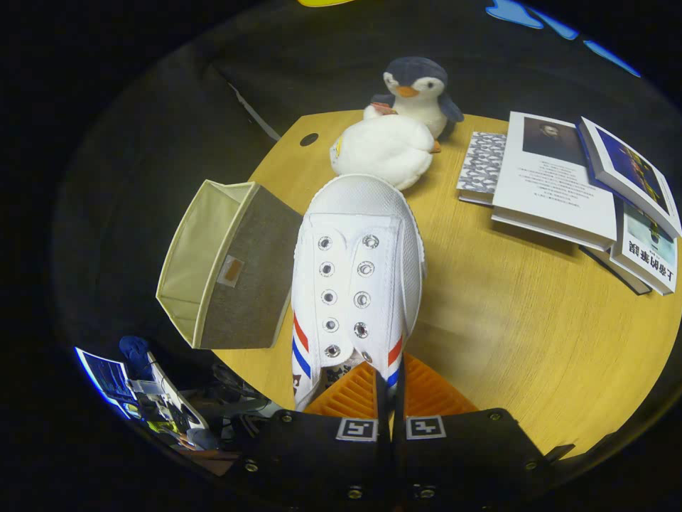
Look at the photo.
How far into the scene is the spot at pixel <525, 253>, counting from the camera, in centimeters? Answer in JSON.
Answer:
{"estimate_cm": 19.5}
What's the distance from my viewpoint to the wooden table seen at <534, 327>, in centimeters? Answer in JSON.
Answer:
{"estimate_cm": 16.3}
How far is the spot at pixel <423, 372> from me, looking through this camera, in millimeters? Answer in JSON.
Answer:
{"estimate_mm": 99}
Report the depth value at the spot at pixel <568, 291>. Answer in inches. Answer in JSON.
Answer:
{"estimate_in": 6.0}
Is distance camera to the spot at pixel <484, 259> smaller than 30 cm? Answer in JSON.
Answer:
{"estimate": true}
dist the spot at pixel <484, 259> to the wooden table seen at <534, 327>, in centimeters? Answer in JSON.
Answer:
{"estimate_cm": 10.4}
